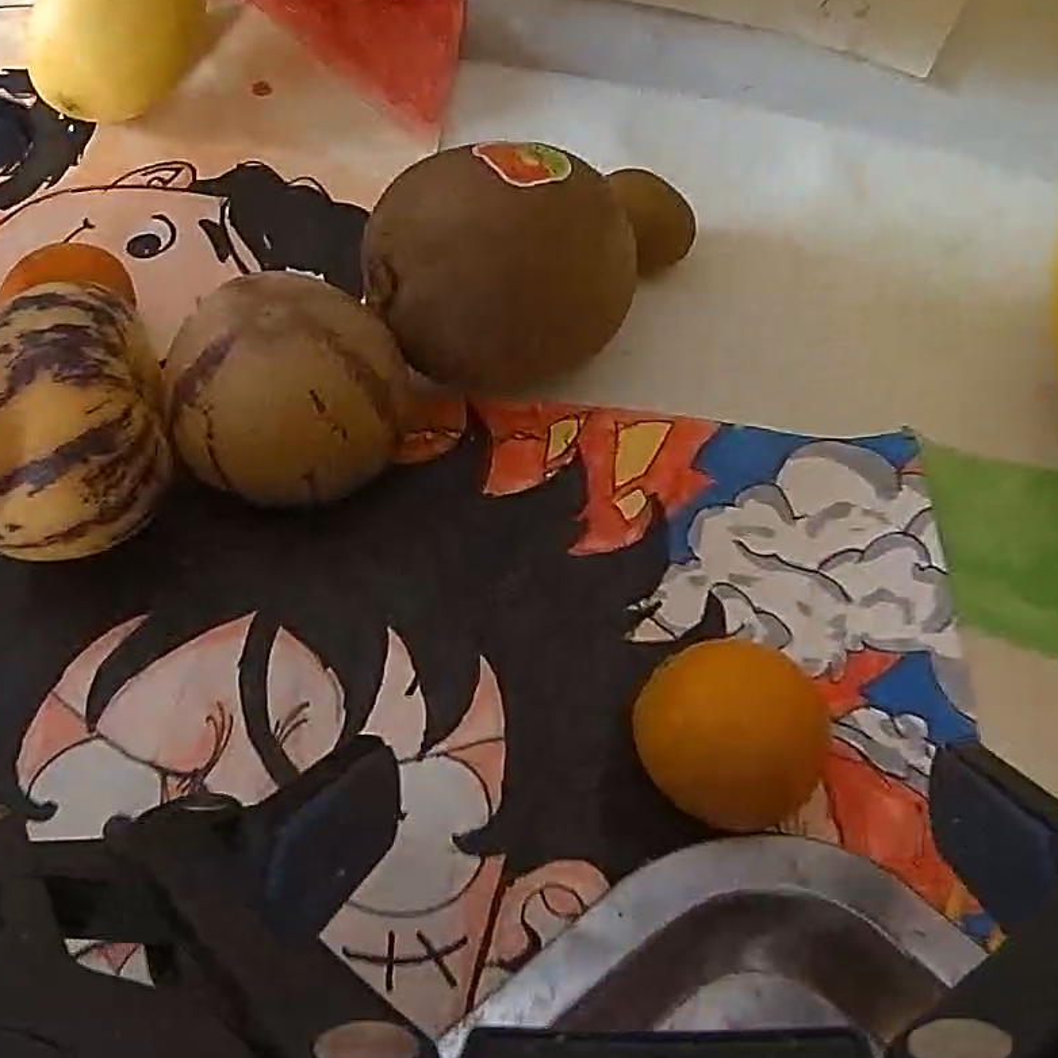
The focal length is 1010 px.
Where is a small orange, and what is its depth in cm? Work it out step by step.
Location: (732, 731)
Edges: (649, 672), (814, 790)
Apparent size = sqrt((814 - 649)^2 + (790 - 672)^2) = 203 px
Actual size ≈ 3.6 cm
Distance = focal length * actual size / apparent size = 1010 * 3.6 / 203 = 17.9 cm
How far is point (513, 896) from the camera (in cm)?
16.7
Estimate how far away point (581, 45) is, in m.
0.306
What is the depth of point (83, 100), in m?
0.237
